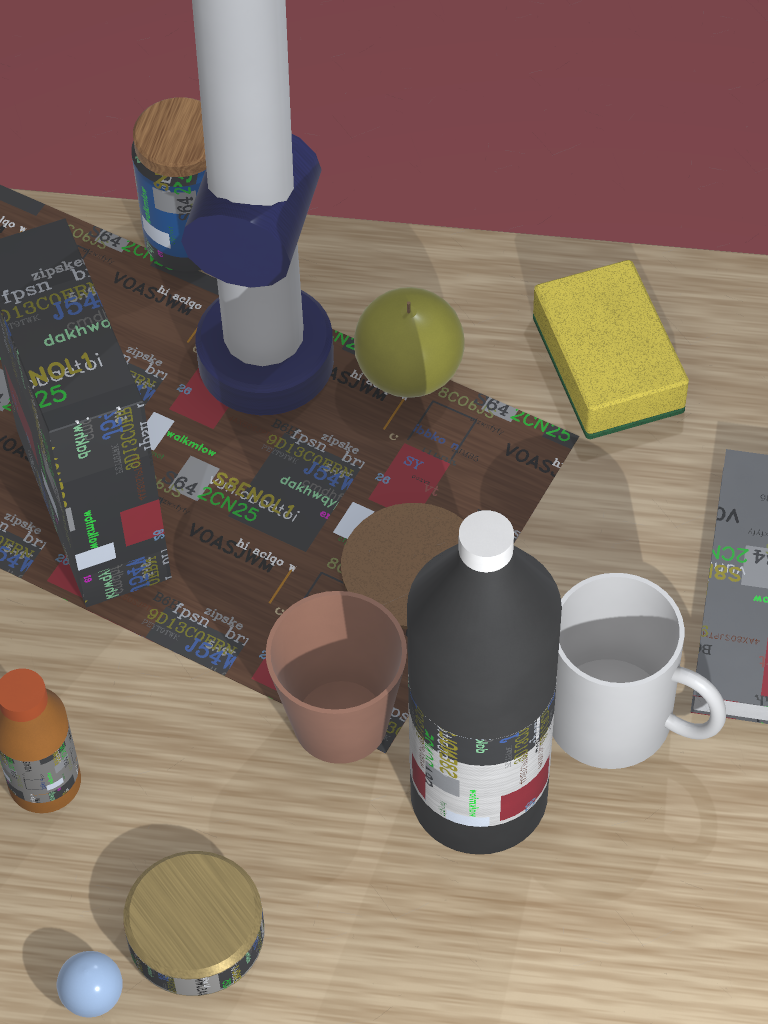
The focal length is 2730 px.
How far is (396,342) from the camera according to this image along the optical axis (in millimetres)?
1859

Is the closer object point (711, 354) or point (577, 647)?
point (577, 647)

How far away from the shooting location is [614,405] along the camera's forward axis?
1.865 meters

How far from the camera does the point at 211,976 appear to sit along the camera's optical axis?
1.651 meters

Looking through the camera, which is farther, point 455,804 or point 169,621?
point 169,621

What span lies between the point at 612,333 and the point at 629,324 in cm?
1.4

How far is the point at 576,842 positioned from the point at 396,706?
0.150 meters

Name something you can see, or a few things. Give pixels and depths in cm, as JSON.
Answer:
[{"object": "bottle", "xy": [482, 688], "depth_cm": 154.2}, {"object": "box", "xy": [79, 415], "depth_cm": 165.6}]

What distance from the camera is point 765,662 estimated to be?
5.802 ft

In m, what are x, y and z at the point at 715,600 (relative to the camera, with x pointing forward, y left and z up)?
(1.794, -0.218, -0.058)

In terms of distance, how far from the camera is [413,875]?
1.717 m

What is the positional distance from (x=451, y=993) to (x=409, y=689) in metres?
0.200

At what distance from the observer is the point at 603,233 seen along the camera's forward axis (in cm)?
279.0

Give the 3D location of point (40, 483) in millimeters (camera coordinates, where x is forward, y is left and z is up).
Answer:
(1854, 233, 19)

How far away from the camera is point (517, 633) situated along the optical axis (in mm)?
1520

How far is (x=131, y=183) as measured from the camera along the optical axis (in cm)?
283.5

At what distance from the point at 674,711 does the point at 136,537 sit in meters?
0.368
